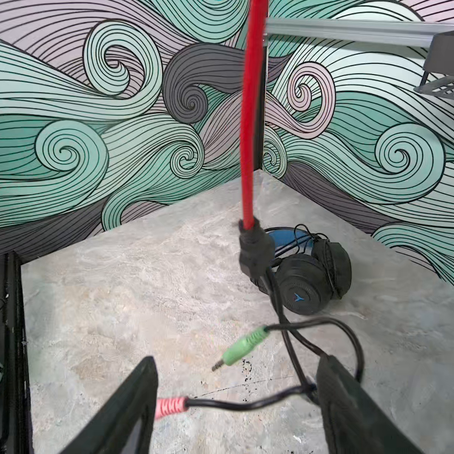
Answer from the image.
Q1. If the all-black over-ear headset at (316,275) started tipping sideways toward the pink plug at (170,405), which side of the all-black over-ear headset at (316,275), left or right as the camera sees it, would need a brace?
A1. left

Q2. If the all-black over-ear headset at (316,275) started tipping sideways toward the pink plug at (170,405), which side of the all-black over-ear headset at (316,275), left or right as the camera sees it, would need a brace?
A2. left

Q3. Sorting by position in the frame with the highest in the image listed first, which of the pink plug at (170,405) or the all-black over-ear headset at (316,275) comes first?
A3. the all-black over-ear headset

